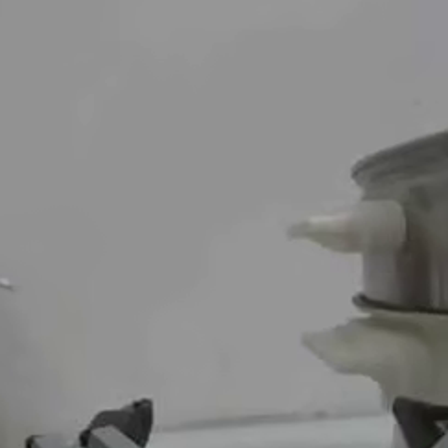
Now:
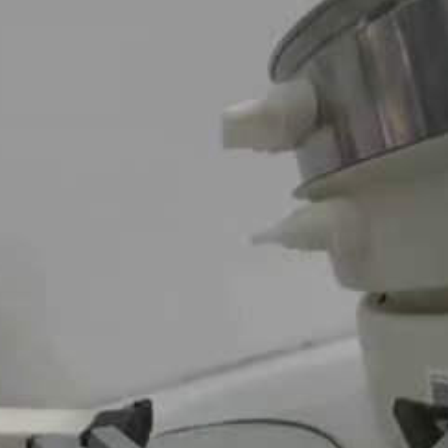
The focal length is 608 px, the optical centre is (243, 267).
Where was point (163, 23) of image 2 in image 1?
[233, 69]
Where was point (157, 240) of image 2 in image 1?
[187, 282]
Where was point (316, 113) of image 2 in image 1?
[403, 242]
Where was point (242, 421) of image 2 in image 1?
out of view
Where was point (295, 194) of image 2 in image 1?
[356, 302]
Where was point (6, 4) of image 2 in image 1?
[81, 22]
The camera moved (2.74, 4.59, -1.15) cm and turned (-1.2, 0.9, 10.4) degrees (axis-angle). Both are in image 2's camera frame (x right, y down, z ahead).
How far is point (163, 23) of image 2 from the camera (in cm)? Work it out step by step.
Same point in image 1: (233, 69)
Lens distortion: small
With the camera's turn undone = (233, 69) rotated by (1.2, -0.9, -10.4) degrees = (186, 61)
Shift in y = 61 − 23 = 38 px
Pixels from centre = 61 − 267 = -206 px
Depth = (focal length × move down − pixels from centre × move ahead) ÷ shift = (608 × 4.59 − (-206) × (-1.15)) ÷ 38 = (2790.72 − 236.9) ÷ 38 = 2553.82 ÷ 38 = 67.2 cm
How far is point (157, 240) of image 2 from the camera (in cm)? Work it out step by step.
Same point in image 1: (187, 282)
Lens distortion: small
With the camera's turn undone = (187, 282) rotated by (1.2, -0.9, -10.4) degrees = (180, 280)
Shift in y = 280 − 240 = 40 px
Pixels from centre = 280 − 267 = 13 px
Depth = (focal length × move down − pixels from centre × move ahead) ÷ shift = (608 × 4.59 − 13 × (-1.15)) ÷ 40 = (2790.72 − (-14.95)) ÷ 40 = 2805.67 ÷ 40 = 70.1 cm
